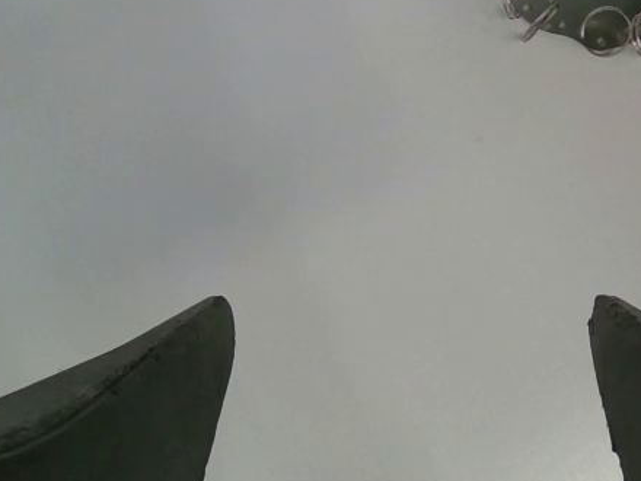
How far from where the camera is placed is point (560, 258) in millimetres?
280

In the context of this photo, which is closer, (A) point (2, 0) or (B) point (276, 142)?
(B) point (276, 142)

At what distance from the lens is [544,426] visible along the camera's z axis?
0.28m

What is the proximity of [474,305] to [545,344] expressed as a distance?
3.8 cm

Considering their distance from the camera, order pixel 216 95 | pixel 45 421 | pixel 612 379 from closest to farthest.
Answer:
pixel 45 421 → pixel 612 379 → pixel 216 95

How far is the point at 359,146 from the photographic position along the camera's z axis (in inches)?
11.70

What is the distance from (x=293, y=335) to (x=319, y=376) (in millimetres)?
23

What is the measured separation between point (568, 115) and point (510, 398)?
0.446 ft

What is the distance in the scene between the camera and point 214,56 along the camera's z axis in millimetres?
310

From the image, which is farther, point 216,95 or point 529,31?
point 216,95

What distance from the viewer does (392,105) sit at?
0.969 ft

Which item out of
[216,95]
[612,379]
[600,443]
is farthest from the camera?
[216,95]

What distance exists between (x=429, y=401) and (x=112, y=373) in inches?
8.27

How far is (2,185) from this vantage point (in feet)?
1.06

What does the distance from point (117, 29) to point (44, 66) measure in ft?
0.13

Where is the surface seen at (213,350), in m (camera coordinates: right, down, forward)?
(-0.022, 0.024, 0.140)

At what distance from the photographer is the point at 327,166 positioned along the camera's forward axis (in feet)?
0.98

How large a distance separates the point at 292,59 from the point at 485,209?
0.12m

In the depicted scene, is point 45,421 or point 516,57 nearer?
point 45,421

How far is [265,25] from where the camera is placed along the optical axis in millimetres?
306

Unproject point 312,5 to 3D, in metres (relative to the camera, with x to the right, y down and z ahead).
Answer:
(-0.003, -0.113, 0.303)

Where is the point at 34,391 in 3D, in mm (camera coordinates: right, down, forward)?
(-41, 22, 99)

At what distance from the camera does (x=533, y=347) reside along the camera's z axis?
11.06 inches
